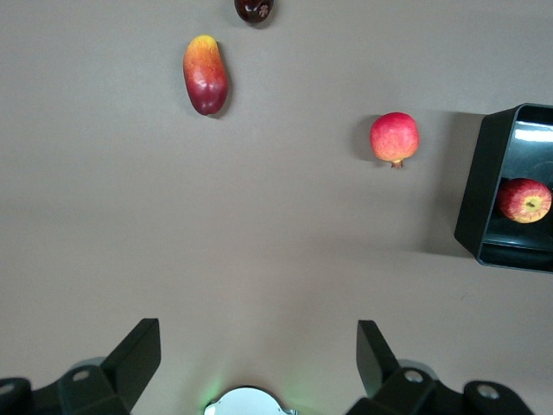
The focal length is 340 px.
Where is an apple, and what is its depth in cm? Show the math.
Location: (524, 200)
Endpoints: (524, 179), (524, 223)
Span in pixels = 223 - 179 = 44 px
Physical span ≈ 7.1 cm
Distance = focal length * physical span / span in pixels = 340 * 7.1 / 44 = 54.9 cm
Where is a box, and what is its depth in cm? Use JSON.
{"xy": [484, 187], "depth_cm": 52.3}
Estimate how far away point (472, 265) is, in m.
0.622
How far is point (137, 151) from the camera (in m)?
0.606
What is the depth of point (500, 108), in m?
0.556
